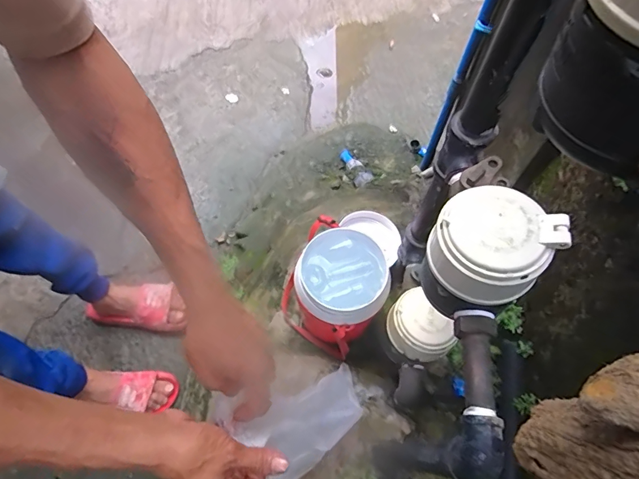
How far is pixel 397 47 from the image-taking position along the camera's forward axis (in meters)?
1.47

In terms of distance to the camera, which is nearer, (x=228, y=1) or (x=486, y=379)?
(x=486, y=379)

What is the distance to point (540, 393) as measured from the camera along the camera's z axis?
1.575 feet

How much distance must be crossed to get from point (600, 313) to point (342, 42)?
1.34 m

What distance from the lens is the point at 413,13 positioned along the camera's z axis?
1.56 meters

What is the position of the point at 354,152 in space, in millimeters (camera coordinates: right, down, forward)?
(94, -235, 1123)

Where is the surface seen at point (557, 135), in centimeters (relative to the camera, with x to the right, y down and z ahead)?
(10.7, -4.7, 18.9)

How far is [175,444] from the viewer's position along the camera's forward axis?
0.35m

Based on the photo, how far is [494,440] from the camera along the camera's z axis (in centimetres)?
29.3

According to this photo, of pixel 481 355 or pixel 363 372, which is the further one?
pixel 363 372

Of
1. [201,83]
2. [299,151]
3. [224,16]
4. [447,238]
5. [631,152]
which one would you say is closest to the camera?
[631,152]

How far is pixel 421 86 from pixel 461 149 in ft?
3.50

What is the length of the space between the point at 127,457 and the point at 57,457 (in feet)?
0.16

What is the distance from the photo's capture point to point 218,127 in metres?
1.27

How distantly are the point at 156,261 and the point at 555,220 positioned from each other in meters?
0.96

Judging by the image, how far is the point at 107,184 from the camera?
0.34 metres

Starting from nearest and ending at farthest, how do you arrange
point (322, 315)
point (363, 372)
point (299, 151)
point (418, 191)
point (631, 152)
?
point (631, 152)
point (322, 315)
point (363, 372)
point (418, 191)
point (299, 151)

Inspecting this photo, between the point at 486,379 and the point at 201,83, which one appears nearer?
the point at 486,379

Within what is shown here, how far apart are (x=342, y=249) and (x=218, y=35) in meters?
1.24

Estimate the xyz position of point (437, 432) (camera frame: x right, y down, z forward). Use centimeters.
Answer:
(16.1, 26.3, 56.6)

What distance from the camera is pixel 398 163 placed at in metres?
1.09

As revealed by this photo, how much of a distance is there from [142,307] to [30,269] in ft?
0.74

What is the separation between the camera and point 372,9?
1.62 m
